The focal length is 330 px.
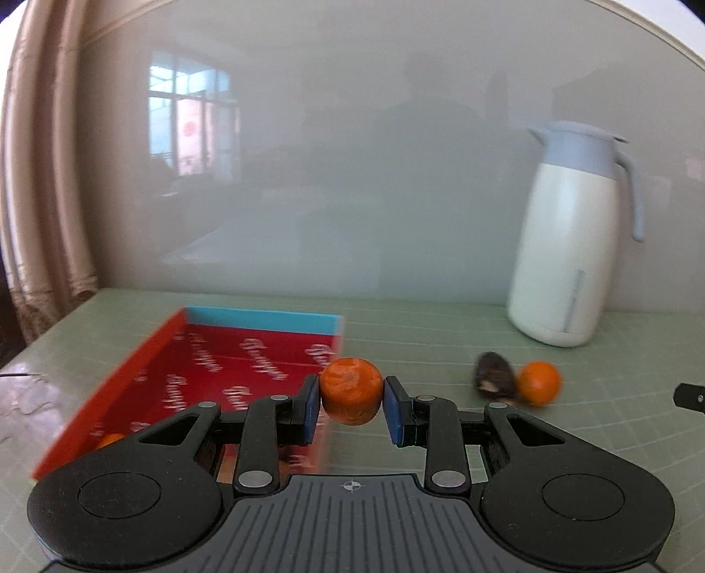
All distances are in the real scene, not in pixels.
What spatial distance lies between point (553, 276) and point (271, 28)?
0.522 metres

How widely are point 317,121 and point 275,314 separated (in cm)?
28.7

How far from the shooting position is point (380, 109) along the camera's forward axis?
0.398 metres

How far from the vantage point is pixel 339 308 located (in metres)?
0.456

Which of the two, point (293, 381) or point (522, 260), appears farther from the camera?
point (522, 260)

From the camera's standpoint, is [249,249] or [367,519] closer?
[367,519]

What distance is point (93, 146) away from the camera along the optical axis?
45.2 cm

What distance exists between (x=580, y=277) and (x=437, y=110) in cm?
28.8

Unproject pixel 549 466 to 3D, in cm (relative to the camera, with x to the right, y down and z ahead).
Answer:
(4.5, 3.7, 5.8)

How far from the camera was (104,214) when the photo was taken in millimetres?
510

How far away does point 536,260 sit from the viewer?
1.142 ft

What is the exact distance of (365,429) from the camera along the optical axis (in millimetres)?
261

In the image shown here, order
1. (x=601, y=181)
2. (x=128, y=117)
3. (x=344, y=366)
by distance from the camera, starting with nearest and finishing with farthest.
(x=344, y=366)
(x=601, y=181)
(x=128, y=117)

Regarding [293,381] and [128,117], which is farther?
[128,117]

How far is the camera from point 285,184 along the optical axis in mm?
458

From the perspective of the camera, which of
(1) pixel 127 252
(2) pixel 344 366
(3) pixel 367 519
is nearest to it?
(3) pixel 367 519

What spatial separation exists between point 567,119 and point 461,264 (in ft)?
0.959

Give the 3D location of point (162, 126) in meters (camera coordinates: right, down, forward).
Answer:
(-0.322, -0.303, 0.433)

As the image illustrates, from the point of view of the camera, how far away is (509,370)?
28.2cm

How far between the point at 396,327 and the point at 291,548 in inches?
14.76

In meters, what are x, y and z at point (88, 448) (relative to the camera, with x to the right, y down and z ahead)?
(-0.192, 0.105, 0.165)

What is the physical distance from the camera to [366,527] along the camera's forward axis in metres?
0.048

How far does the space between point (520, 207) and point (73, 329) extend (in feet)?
2.306
